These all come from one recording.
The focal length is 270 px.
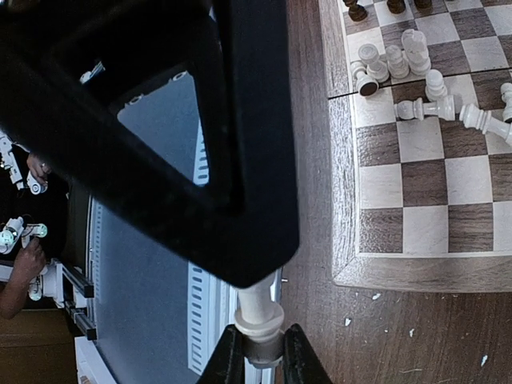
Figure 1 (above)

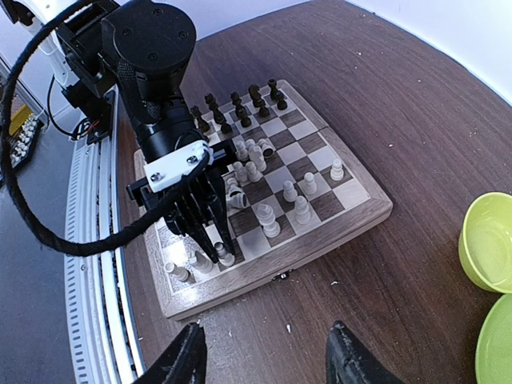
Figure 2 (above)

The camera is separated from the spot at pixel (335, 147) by 34 centimeters.
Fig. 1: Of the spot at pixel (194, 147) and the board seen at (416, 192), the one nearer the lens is the board seen at (416, 192).
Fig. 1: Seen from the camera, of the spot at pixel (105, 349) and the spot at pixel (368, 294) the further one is the spot at pixel (105, 349).
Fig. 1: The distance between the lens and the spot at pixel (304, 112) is 25 centimeters.
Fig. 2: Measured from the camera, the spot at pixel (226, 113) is 42 centimeters away.
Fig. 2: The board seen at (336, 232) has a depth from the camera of 28 centimeters.
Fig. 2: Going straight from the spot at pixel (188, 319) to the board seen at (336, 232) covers 20 centimeters.
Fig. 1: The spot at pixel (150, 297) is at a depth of 36 centimeters.
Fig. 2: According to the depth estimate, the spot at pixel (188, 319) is 29 centimeters from the camera.
